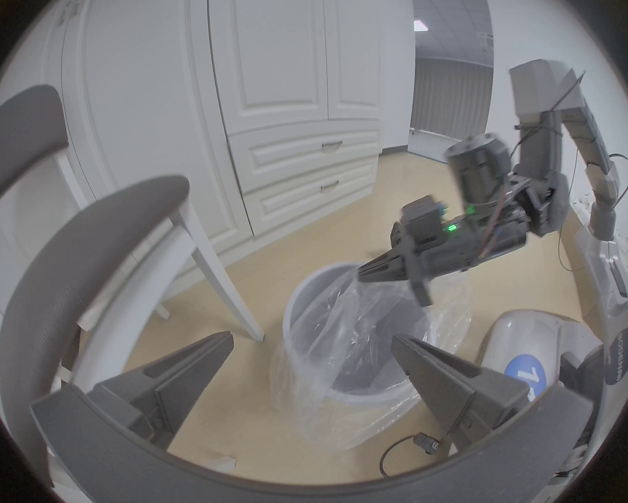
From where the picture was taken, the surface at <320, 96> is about 50.5 centimeters away.
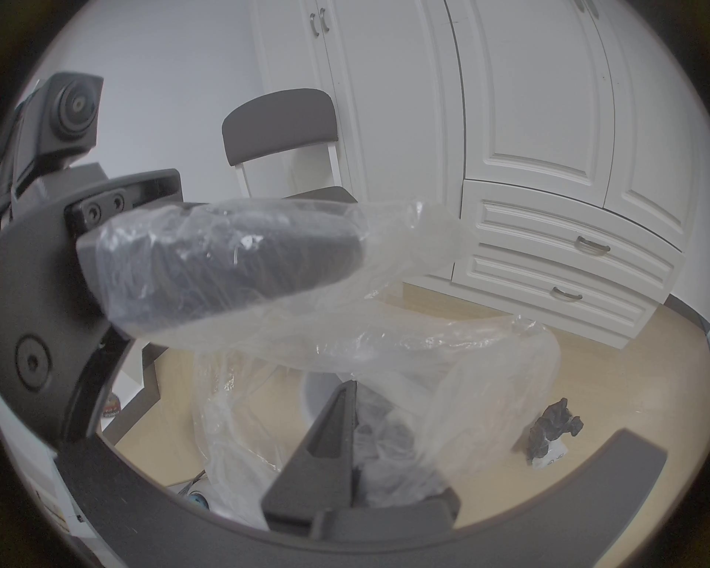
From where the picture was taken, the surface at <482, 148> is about 36.7 centimeters away.
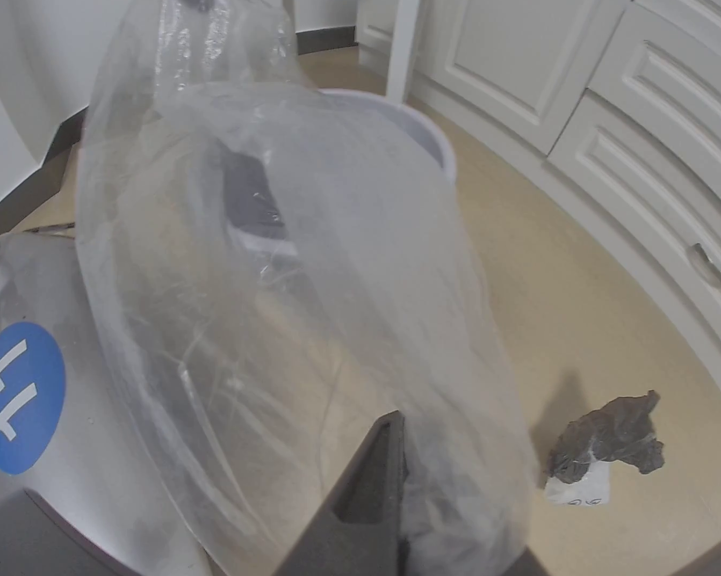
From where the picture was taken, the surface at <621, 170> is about 35.2 centimeters away.
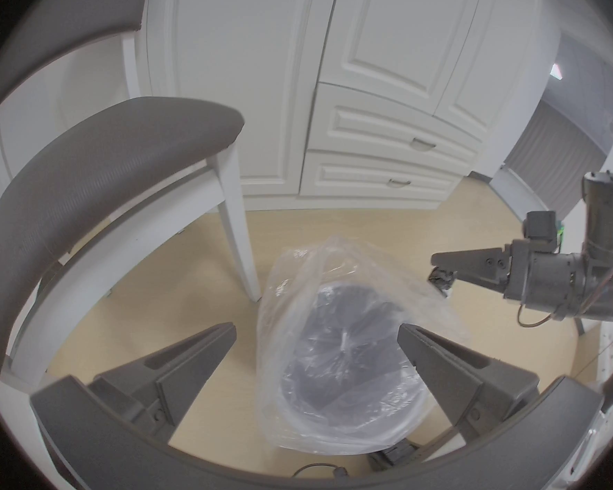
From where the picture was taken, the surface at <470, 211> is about 95.2 centimeters away.
